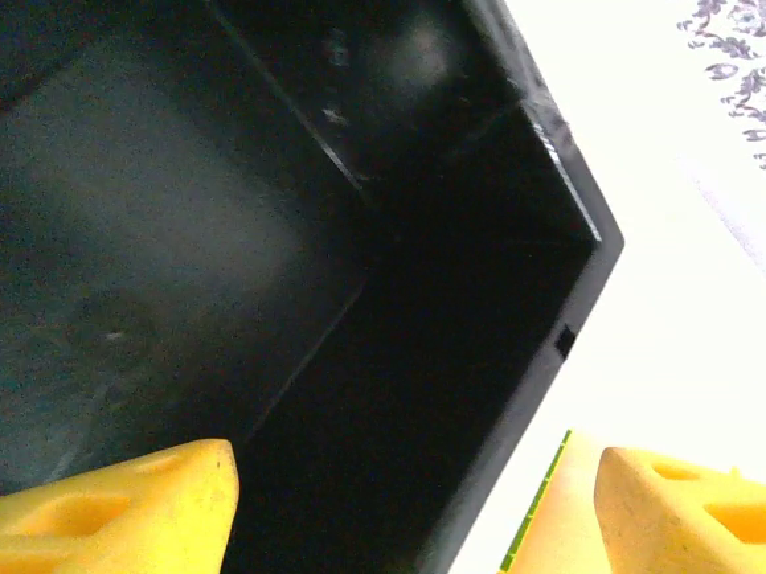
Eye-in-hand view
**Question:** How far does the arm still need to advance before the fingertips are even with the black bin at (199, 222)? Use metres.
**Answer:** Around 0.065 metres

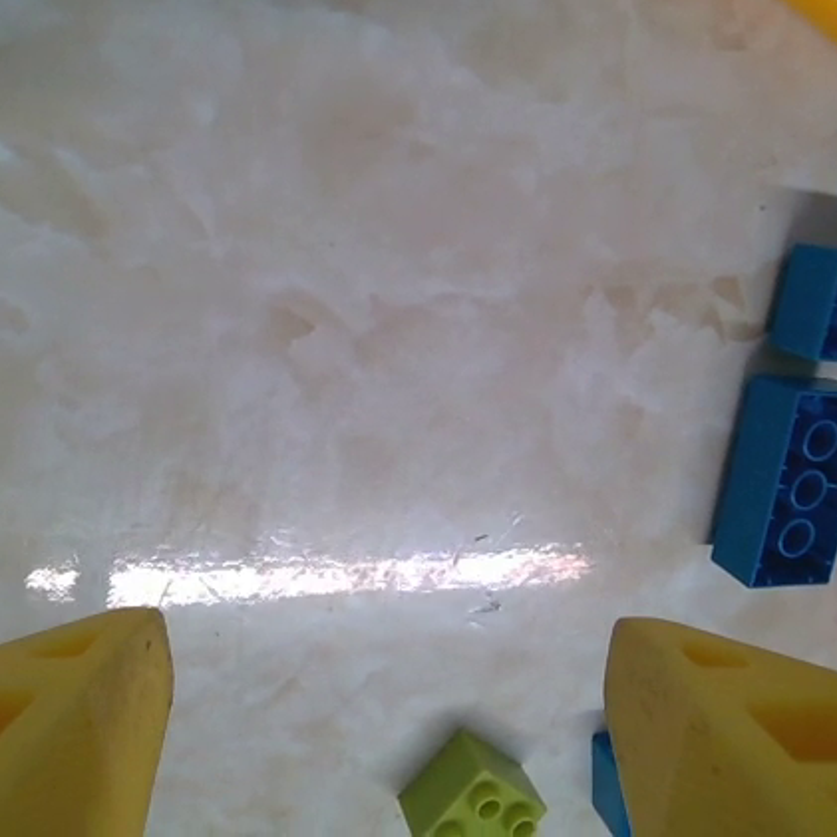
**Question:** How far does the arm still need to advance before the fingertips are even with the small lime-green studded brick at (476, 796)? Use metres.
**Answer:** Around 0.084 metres

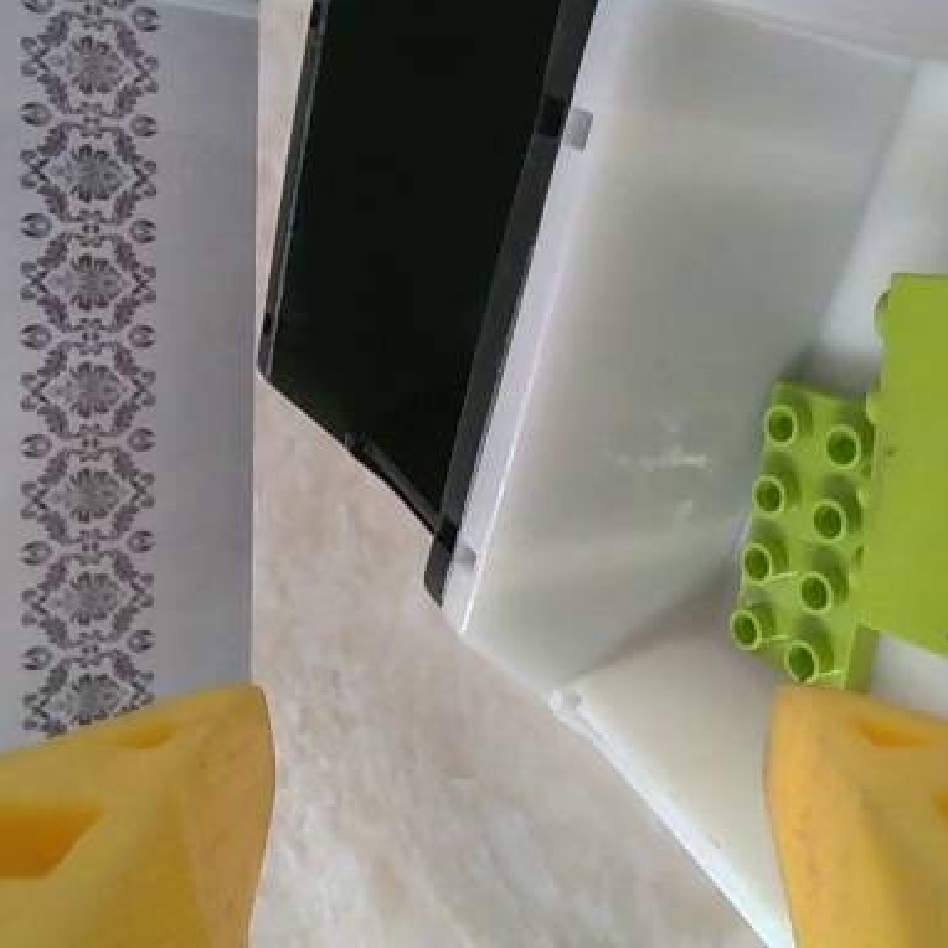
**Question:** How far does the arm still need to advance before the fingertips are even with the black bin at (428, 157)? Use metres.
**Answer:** Around 0.194 metres

